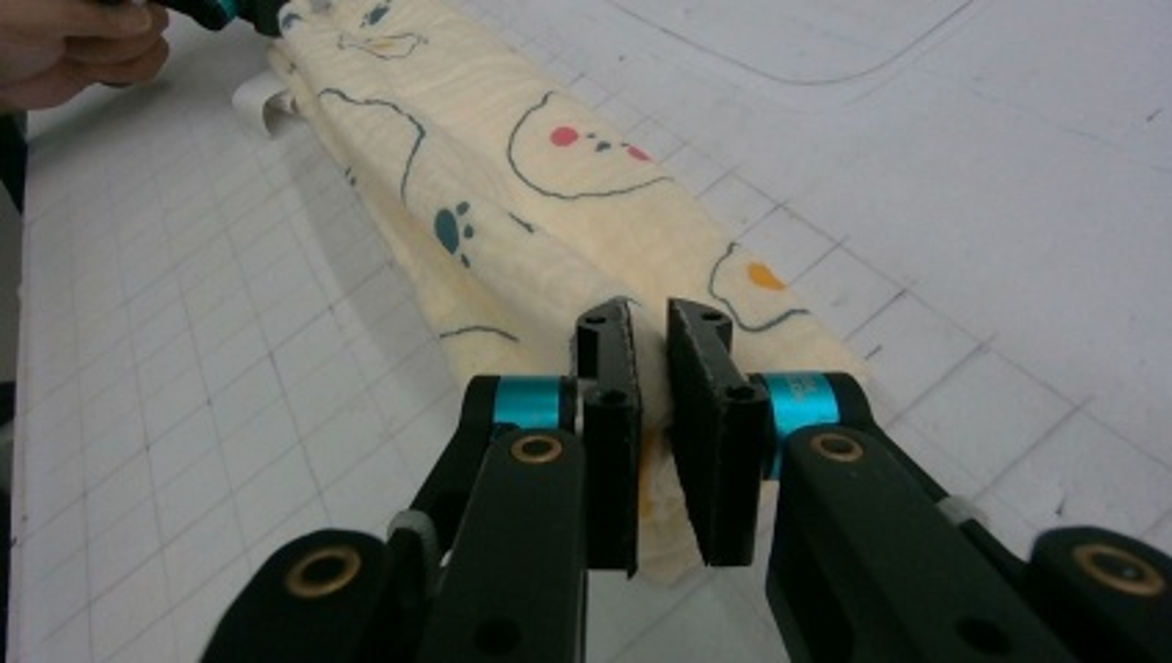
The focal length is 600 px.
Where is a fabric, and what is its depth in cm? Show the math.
Pixel: (540, 222)
Edges: (437, 335), (634, 146)
Apparent size = sqrt((634 - 437)^2 + (335 - 146)^2) = 273 px
Actual size ≈ 8.0 cm
Depth = focal length * actual size / apparent size = 600 * 8.0 / 273 = 17.6 cm
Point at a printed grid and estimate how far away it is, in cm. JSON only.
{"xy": [241, 399], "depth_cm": 18.6}
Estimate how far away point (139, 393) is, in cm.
20.3
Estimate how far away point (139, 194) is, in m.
0.278
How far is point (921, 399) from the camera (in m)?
0.122
